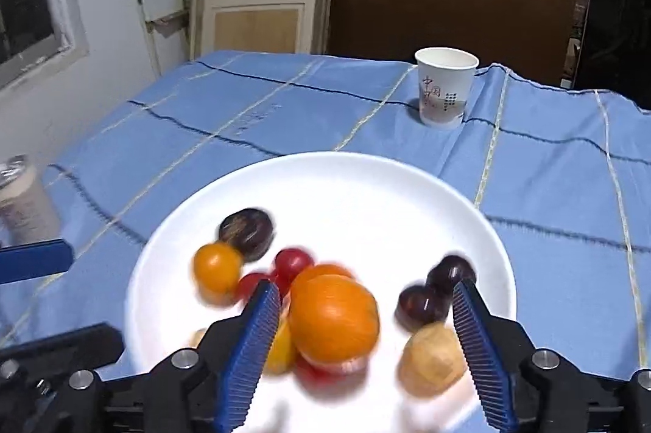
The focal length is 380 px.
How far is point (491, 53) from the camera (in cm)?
113.8
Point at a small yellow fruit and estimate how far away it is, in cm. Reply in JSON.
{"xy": [282, 355], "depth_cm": 19.2}
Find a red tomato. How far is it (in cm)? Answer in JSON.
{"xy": [292, 261], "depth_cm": 23.9}
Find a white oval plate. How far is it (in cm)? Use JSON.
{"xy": [380, 218], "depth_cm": 30.3}
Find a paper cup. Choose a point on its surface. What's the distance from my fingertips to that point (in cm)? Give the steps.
Where the fingertips would meet: pixel (371, 295), depth ~ 12.9 cm
Paper cup: pixel (444, 69), depth ~ 38.3 cm
Forward = object depth - fingertip depth = 38.3 - 12.9 = 25.4 cm
Right of the fingertips ~ 8.1 cm
Down from the fingertips ~ -16.8 cm
Total distance = sqrt(forward**2 + right**2 + down**2) = sqrt(25.4**2 + 8.1**2 + (-16.8)**2) = 31.5 cm
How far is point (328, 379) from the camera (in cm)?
19.2
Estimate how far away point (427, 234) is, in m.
0.286
